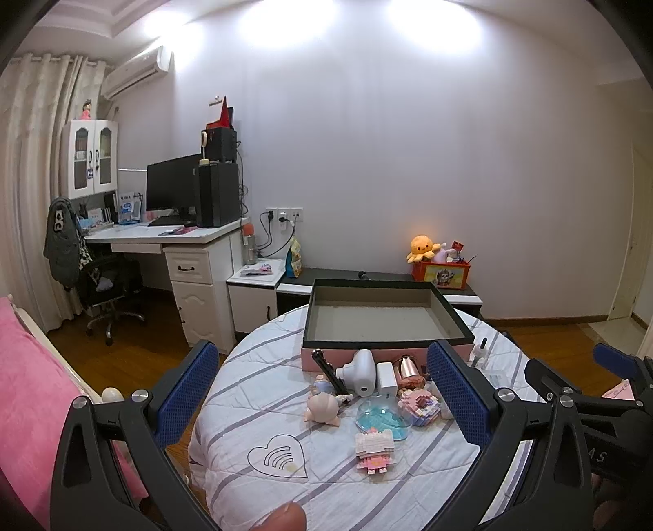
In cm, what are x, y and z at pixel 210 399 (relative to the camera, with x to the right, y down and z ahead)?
(-15.6, 18.5, 29.8)

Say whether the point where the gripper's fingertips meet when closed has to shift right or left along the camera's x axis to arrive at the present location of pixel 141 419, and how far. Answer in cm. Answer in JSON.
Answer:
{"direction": "left", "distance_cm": 5.3}

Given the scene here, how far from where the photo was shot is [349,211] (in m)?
1.541

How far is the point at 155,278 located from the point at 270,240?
1.247 meters

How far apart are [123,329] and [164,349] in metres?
0.524

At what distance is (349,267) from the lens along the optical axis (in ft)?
5.444

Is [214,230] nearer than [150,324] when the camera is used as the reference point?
Yes

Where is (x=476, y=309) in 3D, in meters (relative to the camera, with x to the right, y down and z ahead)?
(0.901, 0.235, 1.238)

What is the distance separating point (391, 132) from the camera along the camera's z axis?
133.2cm

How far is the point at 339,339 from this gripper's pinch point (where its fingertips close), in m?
0.327

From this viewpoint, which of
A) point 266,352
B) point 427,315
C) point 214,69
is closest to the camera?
point 266,352

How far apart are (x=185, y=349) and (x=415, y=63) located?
7.818ft

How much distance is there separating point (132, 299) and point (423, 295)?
2.024 metres

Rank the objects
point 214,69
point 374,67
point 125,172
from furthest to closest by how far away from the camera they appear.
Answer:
point 125,172 > point 214,69 > point 374,67

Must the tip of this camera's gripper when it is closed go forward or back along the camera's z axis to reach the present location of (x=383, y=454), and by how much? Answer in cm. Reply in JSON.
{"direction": "forward", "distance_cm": 8.0}

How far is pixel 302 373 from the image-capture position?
362mm

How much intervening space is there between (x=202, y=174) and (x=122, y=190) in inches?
51.39

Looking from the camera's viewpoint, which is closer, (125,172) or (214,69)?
(214,69)

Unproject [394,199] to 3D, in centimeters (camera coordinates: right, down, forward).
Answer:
(45.5, -43.3, 147.5)

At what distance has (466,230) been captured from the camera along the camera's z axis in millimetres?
1458

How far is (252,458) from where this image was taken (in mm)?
216

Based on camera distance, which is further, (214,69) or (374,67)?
(214,69)

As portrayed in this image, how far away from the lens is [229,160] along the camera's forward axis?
53.26 inches

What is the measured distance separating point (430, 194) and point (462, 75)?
919 mm

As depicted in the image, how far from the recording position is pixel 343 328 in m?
0.478

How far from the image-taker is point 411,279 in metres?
1.515

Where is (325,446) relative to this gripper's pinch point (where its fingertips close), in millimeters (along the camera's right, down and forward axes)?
(6, 171, 109)
